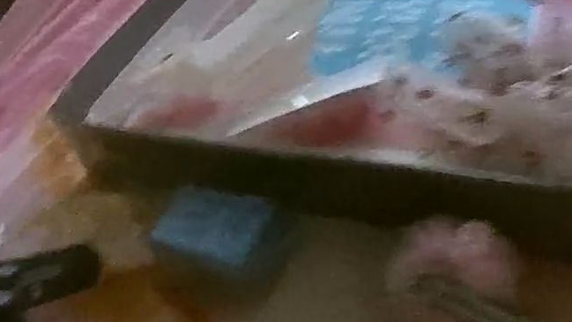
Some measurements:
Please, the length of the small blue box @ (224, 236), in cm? 4.8
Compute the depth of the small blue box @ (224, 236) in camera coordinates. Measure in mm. 176
